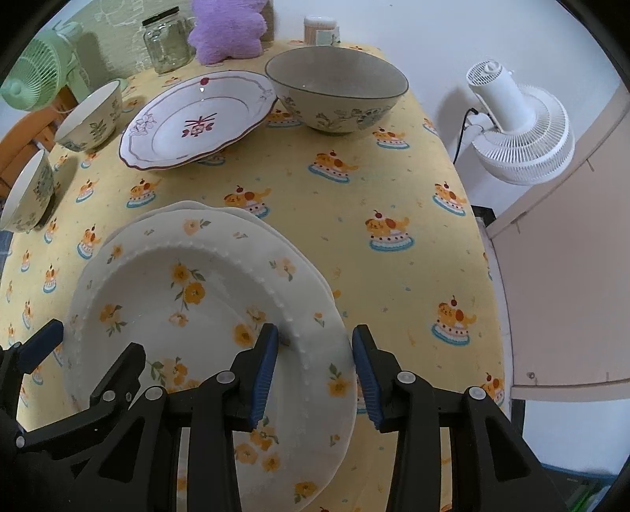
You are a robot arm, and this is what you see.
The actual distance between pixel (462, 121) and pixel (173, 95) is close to 71.9 cm.
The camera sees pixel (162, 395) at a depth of 6.4 cm.
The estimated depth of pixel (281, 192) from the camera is 18.9 cm.
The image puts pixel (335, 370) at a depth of 11.1 cm.
